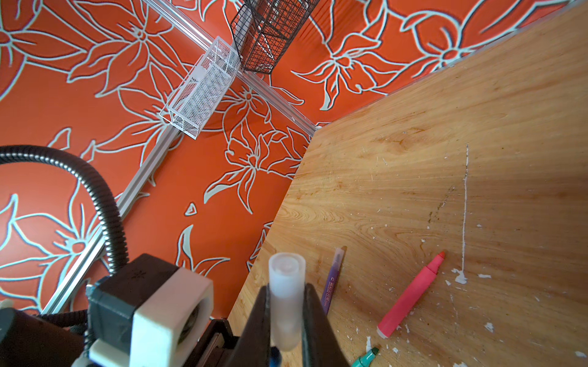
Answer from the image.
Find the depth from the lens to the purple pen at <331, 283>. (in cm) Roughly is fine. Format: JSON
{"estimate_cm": 36}

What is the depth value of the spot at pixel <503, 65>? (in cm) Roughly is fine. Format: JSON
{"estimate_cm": 31}

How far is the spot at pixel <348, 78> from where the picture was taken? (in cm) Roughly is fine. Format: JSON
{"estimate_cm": 58}

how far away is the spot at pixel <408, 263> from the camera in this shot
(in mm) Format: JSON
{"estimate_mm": 281}

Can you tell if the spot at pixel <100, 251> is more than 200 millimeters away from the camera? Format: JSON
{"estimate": true}

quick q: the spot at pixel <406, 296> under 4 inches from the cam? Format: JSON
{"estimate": false}

